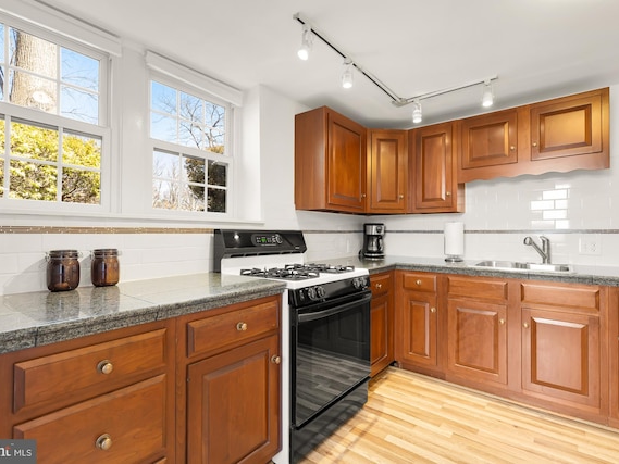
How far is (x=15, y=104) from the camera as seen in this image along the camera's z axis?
1555 millimetres

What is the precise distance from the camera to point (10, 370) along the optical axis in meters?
0.89

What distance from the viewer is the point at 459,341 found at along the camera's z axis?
2506mm

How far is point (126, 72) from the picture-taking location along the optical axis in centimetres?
187

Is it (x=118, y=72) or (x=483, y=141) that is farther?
(x=483, y=141)

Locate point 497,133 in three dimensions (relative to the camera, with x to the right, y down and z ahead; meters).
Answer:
(1.48, -0.78, 2.65)

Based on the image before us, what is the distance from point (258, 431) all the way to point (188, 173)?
1612 mm

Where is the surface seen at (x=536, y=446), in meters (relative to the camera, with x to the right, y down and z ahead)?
(1.26, 1.18, 1.85)

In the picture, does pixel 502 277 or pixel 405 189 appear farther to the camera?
pixel 405 189

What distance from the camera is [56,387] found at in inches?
37.6

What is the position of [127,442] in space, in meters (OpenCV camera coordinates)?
(-0.60, 0.70, 1.11)

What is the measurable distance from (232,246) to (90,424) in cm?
127

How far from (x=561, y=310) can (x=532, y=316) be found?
167 millimetres

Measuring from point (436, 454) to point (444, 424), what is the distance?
0.32 metres

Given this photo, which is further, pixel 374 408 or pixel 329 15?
pixel 374 408

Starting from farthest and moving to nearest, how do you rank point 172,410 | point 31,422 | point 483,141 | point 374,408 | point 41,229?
point 483,141, point 374,408, point 41,229, point 172,410, point 31,422

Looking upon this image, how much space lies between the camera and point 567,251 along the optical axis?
102 inches

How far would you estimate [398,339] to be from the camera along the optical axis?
2.78 metres

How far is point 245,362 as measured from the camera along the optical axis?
4.93 feet

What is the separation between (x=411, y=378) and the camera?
2.68m

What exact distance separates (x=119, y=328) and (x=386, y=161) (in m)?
2.59

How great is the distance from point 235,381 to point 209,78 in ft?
6.32

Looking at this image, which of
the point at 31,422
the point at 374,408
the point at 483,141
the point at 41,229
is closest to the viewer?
the point at 31,422
